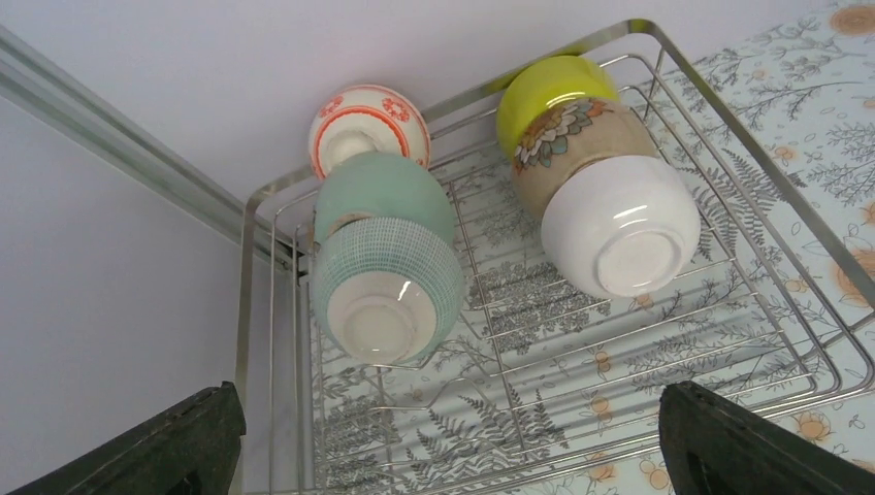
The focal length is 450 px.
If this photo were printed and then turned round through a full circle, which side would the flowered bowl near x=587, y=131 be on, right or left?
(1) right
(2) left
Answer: (1)
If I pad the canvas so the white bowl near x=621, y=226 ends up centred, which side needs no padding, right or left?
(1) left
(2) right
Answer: (1)
